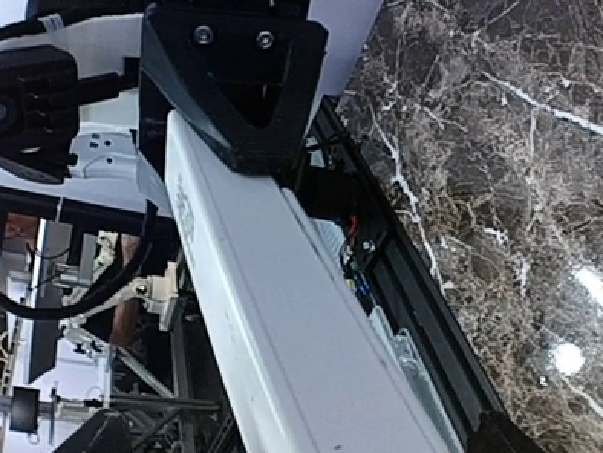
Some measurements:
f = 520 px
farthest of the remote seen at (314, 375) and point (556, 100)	point (556, 100)
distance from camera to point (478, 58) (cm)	47
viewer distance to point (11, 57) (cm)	16
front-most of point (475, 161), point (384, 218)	point (475, 161)
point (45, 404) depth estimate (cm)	317
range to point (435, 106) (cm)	52
